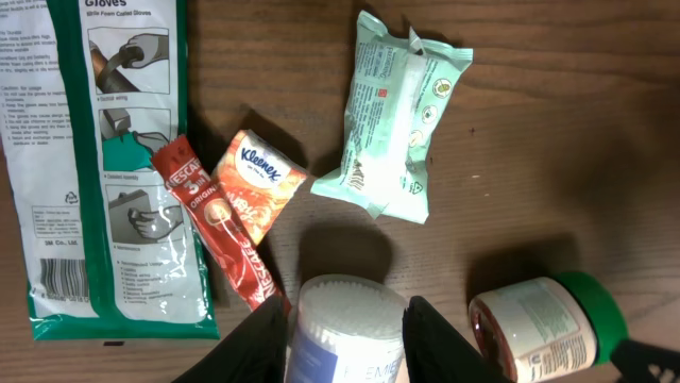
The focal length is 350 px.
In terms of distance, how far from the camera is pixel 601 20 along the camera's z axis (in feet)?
0.839

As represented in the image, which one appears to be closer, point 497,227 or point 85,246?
point 85,246

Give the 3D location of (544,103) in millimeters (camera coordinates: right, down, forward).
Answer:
(156, -68, 264)

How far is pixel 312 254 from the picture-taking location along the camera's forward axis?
0.271 meters

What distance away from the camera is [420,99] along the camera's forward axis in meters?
0.227

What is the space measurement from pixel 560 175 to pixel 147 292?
0.322 meters

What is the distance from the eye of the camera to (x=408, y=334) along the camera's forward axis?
9.0 centimetres

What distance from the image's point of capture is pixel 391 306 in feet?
0.789

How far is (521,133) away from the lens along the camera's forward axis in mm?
267

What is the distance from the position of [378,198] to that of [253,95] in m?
0.115

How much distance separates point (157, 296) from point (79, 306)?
2.48 inches

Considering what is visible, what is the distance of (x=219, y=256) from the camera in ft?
0.759

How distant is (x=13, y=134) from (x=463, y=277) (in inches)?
13.45

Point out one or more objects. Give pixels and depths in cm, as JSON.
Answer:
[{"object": "orange Kleenex pack", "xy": [256, 185], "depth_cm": 22.6}, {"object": "red coffee sachet", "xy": [218, 228], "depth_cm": 22.1}]

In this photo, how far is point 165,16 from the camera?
0.677 feet

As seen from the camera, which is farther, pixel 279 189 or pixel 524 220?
pixel 524 220

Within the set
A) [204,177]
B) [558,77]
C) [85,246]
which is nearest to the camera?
[204,177]

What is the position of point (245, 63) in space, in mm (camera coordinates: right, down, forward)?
(-68, -90, 241)
